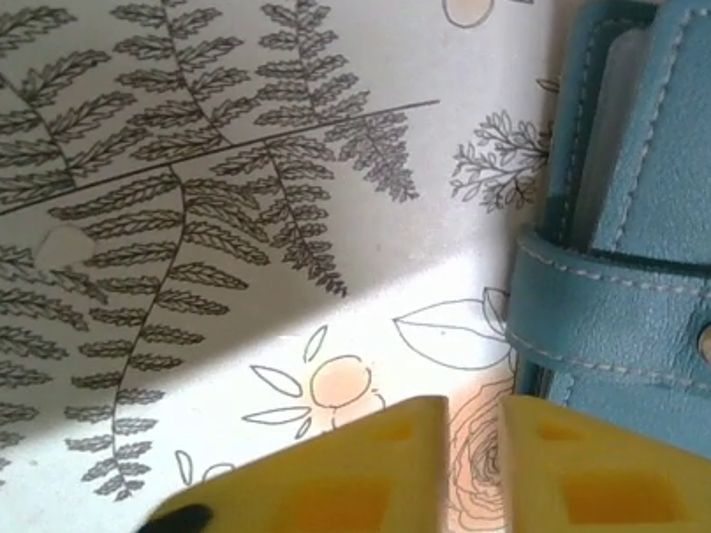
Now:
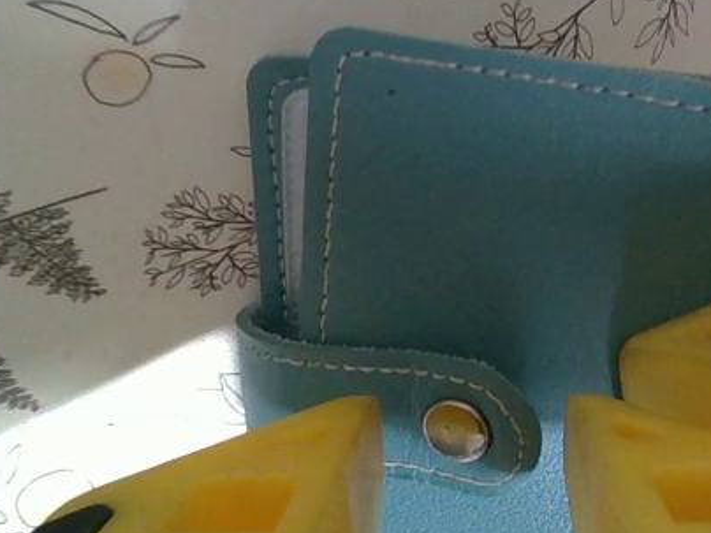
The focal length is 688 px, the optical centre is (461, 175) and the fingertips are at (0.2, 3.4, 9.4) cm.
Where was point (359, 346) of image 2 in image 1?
[653, 266]
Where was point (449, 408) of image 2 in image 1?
out of view
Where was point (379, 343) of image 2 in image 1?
[671, 265]
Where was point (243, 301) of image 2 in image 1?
[518, 222]
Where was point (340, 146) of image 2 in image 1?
[670, 92]
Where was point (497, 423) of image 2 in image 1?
out of view
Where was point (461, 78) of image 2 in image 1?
out of view
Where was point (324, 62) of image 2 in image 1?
[670, 16]
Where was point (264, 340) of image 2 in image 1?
[559, 253]
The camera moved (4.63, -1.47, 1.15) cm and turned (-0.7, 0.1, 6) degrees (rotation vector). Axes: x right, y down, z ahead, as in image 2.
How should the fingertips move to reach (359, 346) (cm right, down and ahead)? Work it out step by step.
Match in image 1: (653, 266)
Lens distortion: small
Without the rotation = (653, 266) rotated by (0.7, -0.1, -6) degrees = (659, 237)
Parallax in x = 659 − 359 = 300 px
Pixels from centre = 659 − 461 = 198 px
Depth = (focal length × move right − pixels from centre × move ahead) / parallax = (688 × 4.63 − 198 × 1.15) / 300 = (3185.44 − 227.7) / 300 = 2957.74 / 300 = 9.9 cm
Right of the camera = (x − centre x) × depth / focal length = (359 − 461) × 9.9 / 688 = -1.5 cm
Down from the camera = (y − centre y) × depth / focal length = (346 − 175) × 9.9 / 688 = 2.5 cm
Offset = (right, down, depth) − fingertips = (-1.5, 2.5, 9.9) − (0.2, 3.4, 9.4) = (-1.7, -0.9, 0.5) cm
Between the fingers? maybe
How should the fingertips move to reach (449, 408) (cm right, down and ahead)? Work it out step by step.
Match in image 1: out of view, so can't triangulate
Estimated depth ≈ 9.2 cm
Right of the camera = (x − centre x) × depth / focal length = (449 − 461) × 9.2 / 688 = -0.2 cm
Down from the camera = (y − centre y) × depth / focal length = (408 − 175) × 9.2 / 688 = 3.1 cm
Offset = (right, down, depth) − fingertips = (-0.2, 3.1, 9.2) − (0.2, 3.4, 9.4) = (-0.4, -0.3, -0.2) cm
Between the fingers? yes
